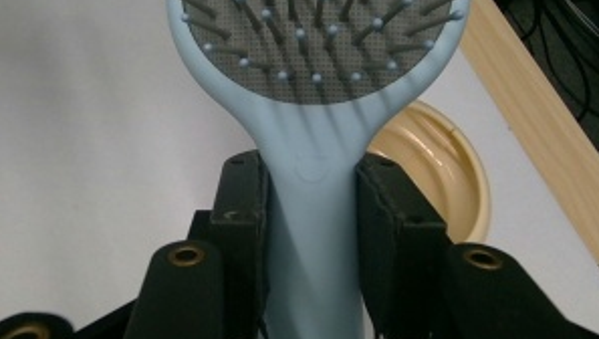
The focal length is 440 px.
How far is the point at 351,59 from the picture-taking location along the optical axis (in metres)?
0.080

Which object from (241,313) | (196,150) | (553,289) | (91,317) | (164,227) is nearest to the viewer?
(241,313)

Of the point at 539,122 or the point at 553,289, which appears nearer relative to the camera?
the point at 553,289

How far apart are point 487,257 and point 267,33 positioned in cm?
5.2

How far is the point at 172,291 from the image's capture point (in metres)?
0.058

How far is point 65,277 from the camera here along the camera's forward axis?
24.2 centimetres

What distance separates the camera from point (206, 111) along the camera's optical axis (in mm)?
301

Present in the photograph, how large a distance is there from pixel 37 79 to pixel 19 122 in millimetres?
32

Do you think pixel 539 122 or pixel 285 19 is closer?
pixel 285 19

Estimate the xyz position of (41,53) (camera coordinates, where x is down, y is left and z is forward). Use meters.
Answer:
(-0.079, 0.177, 0.283)

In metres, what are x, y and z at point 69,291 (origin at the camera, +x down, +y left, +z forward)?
(0.069, 0.130, 0.240)

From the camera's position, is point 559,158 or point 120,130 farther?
point 559,158

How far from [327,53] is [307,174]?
22mm

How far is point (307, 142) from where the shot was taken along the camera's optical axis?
0.080 meters

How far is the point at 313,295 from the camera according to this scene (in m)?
0.081

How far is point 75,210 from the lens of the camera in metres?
0.256

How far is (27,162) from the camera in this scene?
0.842 ft

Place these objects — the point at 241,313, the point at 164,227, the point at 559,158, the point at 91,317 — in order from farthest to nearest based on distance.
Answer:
the point at 559,158 > the point at 164,227 > the point at 91,317 > the point at 241,313

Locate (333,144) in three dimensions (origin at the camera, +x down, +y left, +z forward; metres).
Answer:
(-0.005, -0.006, 0.081)

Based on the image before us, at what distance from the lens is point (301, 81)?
7.9 cm

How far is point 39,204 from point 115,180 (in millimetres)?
46

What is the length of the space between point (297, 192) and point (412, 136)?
0.176 meters

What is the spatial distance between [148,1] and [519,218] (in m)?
0.323
